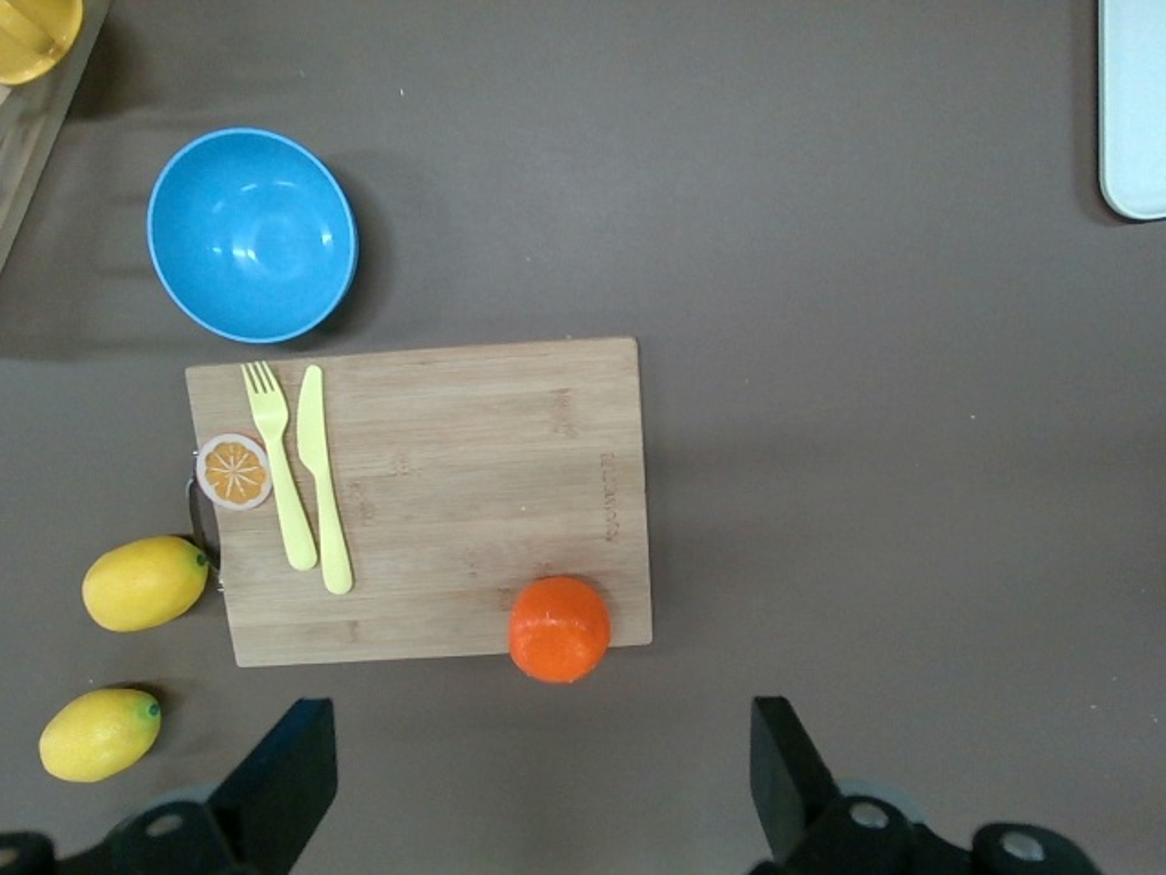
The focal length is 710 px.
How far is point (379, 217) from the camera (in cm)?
50.5
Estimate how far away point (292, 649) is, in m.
0.556
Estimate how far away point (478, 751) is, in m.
0.582
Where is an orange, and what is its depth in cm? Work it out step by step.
Location: (560, 620)
Opposite edges: (559, 576), (559, 682)
Span in pixels = 682 - 576 = 106 px
Real span ~ 7.3 cm
Distance from the camera = focal length * real span / span in pixels = 710 * 7.3 / 106 = 48.9 cm
